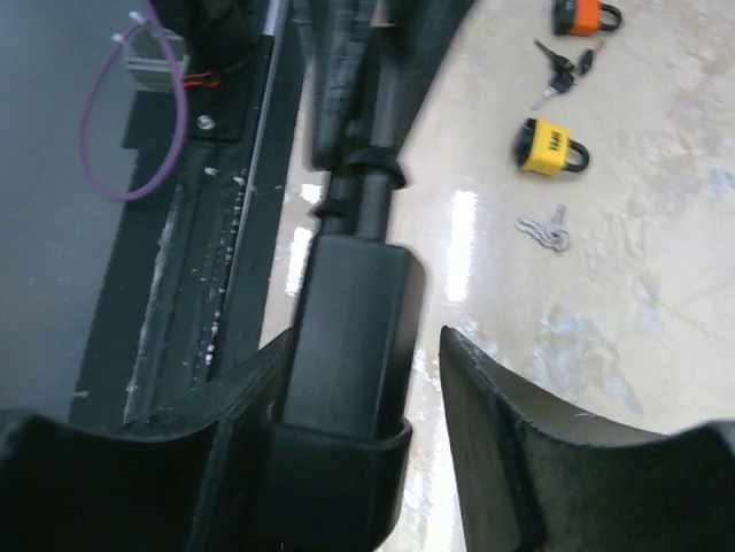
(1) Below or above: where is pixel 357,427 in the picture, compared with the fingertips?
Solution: In the picture, pixel 357,427 is below the fingertips.
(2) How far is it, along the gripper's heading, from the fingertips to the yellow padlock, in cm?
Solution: Roughly 27.9 cm.
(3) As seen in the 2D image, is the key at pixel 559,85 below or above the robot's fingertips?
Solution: In the 2D image, the key at pixel 559,85 is above the robot's fingertips.
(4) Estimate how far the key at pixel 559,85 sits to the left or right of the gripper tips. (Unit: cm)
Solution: Probably 18.8 cm to the right.
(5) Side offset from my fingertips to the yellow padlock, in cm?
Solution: Just about 15.3 cm to the right.
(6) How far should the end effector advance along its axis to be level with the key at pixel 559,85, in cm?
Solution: About 36.5 cm along the axis.
